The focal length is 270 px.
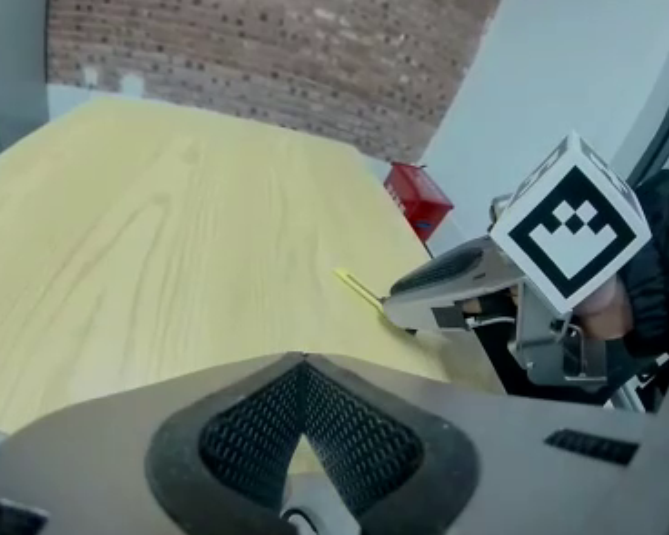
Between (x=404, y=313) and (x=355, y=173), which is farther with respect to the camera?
(x=355, y=173)

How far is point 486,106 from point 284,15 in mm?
1230

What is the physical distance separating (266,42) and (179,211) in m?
1.444

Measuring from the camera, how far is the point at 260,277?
240 millimetres

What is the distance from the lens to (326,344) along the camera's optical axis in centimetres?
21.9

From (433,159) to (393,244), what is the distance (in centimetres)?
167.8

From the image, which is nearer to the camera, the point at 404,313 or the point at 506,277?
the point at 506,277

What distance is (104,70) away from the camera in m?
0.980

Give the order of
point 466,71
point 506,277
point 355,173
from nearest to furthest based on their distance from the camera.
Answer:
point 506,277 → point 355,173 → point 466,71

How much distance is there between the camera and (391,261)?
1.091ft

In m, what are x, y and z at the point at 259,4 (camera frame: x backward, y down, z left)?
(-0.969, -1.318, 0.352)

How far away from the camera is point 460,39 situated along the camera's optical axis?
125.9 centimetres

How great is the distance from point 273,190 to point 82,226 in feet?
0.746

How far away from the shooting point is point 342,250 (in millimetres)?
311

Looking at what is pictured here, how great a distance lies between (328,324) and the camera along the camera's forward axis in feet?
0.767

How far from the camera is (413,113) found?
1599mm

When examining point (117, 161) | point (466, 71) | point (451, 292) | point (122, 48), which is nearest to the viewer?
point (451, 292)

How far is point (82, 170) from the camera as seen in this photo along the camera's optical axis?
22.9cm

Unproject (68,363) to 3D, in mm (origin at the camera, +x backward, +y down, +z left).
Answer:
(-126, 68, 163)

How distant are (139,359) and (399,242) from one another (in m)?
0.317

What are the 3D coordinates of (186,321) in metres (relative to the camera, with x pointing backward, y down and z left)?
(-0.184, 0.042, 0.107)

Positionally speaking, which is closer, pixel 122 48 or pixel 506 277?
pixel 506 277

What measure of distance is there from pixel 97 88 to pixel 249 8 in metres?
1.030
